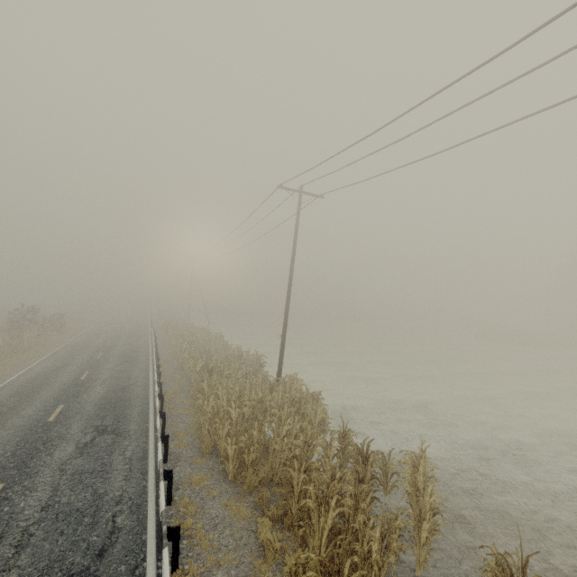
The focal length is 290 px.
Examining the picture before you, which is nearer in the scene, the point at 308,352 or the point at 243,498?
the point at 243,498

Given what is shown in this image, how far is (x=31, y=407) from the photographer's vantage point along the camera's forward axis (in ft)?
41.1

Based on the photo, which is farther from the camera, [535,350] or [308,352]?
[535,350]

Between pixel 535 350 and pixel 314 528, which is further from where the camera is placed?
pixel 535 350

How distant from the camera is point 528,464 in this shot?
1098cm

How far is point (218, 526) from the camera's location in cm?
697

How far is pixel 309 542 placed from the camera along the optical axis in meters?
5.96

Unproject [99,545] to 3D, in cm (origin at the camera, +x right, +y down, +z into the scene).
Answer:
(-397, 541, 606)

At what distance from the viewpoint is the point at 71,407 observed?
500 inches

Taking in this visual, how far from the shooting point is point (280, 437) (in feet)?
32.7

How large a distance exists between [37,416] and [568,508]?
18.9 meters

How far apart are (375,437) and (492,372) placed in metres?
21.6

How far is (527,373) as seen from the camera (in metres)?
27.7

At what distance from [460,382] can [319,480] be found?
69.2ft

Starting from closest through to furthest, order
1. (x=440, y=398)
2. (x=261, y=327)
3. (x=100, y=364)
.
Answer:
(x=440, y=398) < (x=100, y=364) < (x=261, y=327)

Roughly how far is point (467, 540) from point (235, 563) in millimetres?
5779

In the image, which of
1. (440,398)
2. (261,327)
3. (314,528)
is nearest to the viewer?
(314,528)

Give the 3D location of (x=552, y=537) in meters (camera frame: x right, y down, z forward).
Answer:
(6.85, 6.47, 7.49)

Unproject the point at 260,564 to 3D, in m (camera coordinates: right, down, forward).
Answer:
(-0.59, 5.73, 5.98)

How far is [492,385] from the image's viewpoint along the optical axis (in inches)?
906

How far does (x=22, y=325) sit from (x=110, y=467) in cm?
2852

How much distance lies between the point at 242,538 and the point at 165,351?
22427 mm
